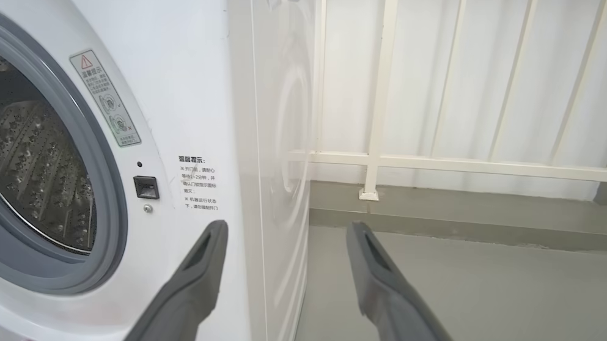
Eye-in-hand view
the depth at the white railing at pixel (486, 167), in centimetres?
116.8 cm
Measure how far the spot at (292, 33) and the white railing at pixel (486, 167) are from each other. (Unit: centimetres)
104.6 cm
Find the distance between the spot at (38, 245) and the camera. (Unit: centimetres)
42.1 cm
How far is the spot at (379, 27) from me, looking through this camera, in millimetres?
1158 mm
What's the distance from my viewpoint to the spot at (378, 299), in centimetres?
8.0 cm
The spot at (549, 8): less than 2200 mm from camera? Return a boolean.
true
